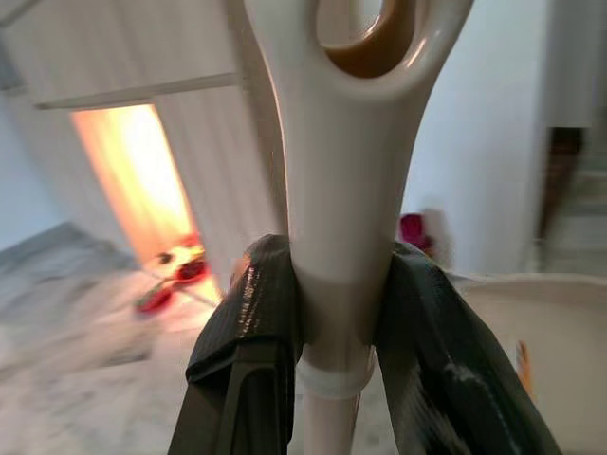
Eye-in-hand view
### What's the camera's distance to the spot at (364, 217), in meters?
Approximately 0.07 meters.

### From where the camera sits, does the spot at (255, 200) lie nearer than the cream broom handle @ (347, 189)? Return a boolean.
False

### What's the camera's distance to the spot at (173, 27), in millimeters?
Approximately 873 millimeters.

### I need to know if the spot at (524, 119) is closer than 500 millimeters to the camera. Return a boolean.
False

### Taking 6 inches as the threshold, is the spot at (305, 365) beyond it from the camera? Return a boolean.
False

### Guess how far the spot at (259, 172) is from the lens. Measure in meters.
Approximately 0.90 meters.

